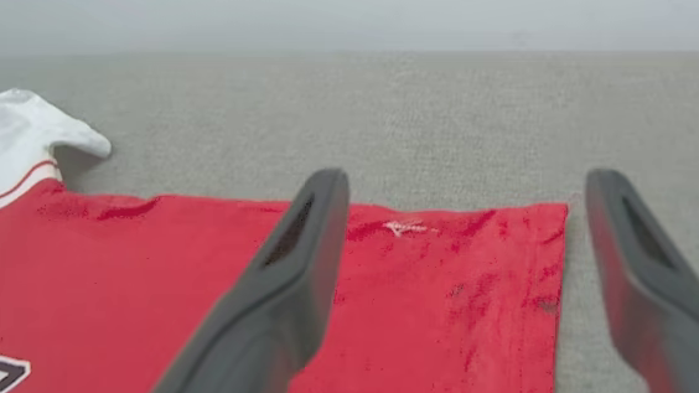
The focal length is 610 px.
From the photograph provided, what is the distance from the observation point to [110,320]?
30.0cm

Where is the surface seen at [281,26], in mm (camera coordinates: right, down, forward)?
(-75, -192, 688)

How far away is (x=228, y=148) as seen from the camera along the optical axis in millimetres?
386

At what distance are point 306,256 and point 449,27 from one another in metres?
0.577

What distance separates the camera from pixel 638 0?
0.534 metres

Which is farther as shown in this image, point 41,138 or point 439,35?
point 439,35

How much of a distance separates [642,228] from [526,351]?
0.533 feet

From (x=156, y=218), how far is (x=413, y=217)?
138 mm

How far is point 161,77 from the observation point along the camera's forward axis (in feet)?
1.596

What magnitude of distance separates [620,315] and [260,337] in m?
0.049

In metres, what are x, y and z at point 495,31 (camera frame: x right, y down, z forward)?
(0.150, -0.174, 0.608)

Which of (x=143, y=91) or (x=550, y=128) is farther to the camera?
(x=143, y=91)

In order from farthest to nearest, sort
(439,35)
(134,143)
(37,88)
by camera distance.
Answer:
1. (439,35)
2. (37,88)
3. (134,143)

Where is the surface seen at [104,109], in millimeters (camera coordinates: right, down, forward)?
(-171, -63, 460)

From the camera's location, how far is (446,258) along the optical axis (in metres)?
0.277

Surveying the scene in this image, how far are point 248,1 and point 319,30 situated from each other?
0.082m

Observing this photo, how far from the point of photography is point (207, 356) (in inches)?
3.00

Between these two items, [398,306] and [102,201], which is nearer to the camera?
[398,306]

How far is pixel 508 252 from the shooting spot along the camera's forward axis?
0.884 ft

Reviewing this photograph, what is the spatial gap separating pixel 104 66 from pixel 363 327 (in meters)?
0.379

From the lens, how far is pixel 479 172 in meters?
0.319

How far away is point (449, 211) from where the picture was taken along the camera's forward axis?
0.970 ft

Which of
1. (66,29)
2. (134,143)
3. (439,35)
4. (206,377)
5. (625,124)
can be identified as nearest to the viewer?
(206,377)
